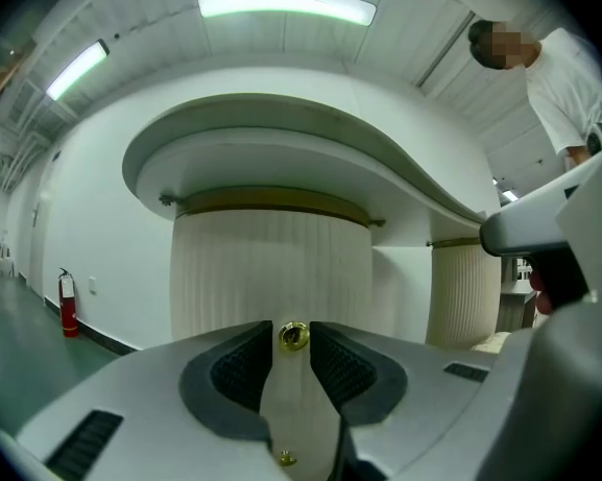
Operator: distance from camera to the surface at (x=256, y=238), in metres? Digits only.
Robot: 0.14
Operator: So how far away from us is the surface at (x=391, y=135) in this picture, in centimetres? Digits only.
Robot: 89
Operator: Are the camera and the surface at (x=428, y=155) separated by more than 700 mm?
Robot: Yes.
